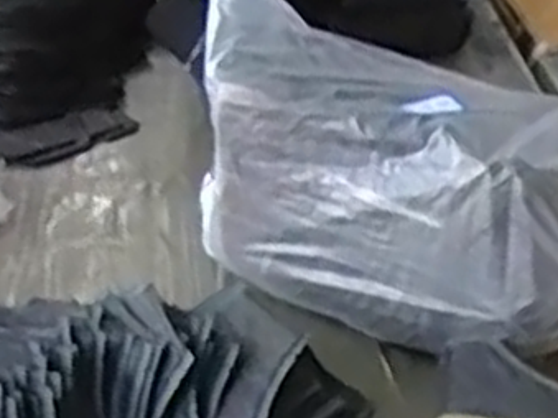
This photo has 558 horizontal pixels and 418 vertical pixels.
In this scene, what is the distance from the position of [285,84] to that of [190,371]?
0.187m

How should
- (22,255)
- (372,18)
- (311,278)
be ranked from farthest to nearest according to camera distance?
1. (372,18)
2. (22,255)
3. (311,278)

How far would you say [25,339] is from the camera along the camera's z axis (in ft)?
2.081

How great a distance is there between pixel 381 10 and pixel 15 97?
1.065 feet

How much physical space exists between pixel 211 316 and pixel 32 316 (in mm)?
107

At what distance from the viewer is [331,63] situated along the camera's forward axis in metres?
0.735

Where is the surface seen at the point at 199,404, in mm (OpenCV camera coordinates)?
(-44, 108, 619)

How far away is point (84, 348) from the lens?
63.7 centimetres

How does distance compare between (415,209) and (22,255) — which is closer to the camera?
(415,209)

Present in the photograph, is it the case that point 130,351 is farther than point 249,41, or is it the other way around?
point 249,41

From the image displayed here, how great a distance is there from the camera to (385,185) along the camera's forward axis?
65.7 centimetres

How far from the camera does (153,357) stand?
632mm

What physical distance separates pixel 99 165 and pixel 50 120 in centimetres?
6.9

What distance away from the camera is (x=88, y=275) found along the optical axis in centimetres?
76.7

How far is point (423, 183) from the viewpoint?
641 mm

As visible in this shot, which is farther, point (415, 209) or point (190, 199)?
point (190, 199)

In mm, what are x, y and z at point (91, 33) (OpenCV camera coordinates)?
(-153, -143, 923)

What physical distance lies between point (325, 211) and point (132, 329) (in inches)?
5.27

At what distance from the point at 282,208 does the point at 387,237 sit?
7.1 centimetres

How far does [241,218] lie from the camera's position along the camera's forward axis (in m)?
0.710

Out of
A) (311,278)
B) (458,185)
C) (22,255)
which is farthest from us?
(22,255)

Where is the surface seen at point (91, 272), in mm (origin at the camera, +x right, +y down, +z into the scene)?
(-129, 43, 772)

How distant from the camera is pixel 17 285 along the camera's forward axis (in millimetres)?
746
